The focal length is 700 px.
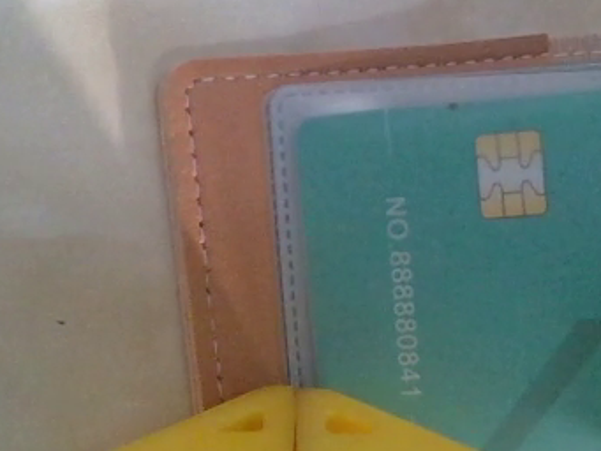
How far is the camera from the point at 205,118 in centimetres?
9.0

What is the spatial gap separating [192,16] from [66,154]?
0.025 metres

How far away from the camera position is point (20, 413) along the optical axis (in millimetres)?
82

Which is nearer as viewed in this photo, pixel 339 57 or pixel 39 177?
pixel 39 177

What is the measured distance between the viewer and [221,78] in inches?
3.59

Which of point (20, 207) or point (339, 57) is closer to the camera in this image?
point (20, 207)

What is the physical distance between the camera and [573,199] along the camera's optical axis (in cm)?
8.3

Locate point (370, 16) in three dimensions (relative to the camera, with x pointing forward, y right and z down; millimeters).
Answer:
(106, 11, -32)

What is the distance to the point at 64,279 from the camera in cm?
8.4

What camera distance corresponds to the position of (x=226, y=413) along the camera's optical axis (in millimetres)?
83

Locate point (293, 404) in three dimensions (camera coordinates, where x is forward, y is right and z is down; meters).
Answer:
(0.086, -0.001, 0.022)

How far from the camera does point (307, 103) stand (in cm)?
8.7

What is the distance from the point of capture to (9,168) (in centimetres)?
8.0

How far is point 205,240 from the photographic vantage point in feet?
0.301

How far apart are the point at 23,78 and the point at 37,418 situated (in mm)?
40

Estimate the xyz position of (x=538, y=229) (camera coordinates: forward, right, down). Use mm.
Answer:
(84, 29, 0)

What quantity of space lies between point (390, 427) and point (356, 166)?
31mm

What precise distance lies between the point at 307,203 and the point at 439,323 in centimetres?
2.2
